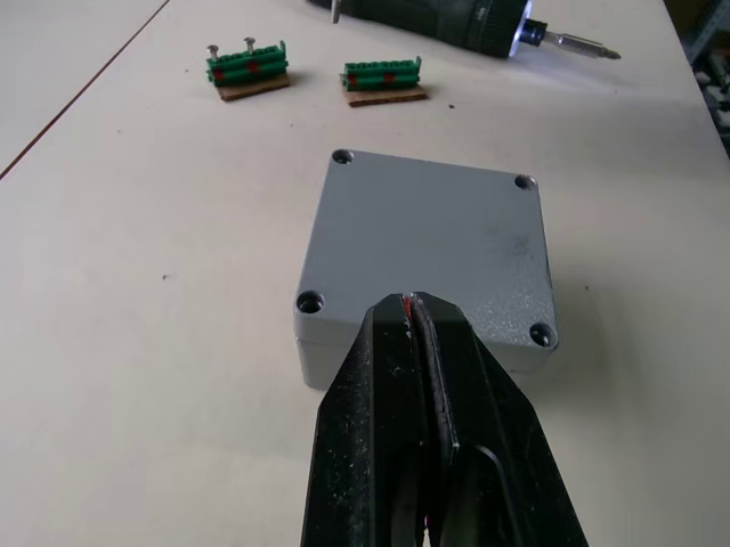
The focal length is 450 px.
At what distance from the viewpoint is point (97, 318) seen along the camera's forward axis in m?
0.177

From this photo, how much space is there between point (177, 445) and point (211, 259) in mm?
81

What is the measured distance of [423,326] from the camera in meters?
0.080

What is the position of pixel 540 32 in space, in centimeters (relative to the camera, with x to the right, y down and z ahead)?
(11.4, -15.8, 29.2)

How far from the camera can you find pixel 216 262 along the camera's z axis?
0.199 metres

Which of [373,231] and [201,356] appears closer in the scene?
[373,231]

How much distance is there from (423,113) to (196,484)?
0.749 ft

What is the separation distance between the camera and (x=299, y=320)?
0.128m

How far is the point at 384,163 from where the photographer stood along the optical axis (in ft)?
0.543

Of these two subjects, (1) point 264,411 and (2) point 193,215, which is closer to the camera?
(1) point 264,411

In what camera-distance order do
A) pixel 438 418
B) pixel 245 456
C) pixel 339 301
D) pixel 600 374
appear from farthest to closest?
pixel 600 374, pixel 245 456, pixel 339 301, pixel 438 418

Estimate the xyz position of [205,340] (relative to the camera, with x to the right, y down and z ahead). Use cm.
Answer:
(-6.4, 2.7, 17.7)

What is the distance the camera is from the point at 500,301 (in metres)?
0.136

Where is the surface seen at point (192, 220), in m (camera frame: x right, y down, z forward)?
(-0.083, -0.025, 0.212)

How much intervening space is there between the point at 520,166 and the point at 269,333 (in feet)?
0.547

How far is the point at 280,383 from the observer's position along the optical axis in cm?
17.1

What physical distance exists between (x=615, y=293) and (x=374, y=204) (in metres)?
0.129

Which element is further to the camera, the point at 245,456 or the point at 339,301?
the point at 245,456

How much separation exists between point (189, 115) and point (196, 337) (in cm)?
14.3

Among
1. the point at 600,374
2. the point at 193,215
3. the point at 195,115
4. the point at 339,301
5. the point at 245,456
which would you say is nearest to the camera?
the point at 339,301

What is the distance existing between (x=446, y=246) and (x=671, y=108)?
0.256m

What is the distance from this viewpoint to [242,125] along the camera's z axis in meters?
0.254

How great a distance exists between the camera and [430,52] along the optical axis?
313mm
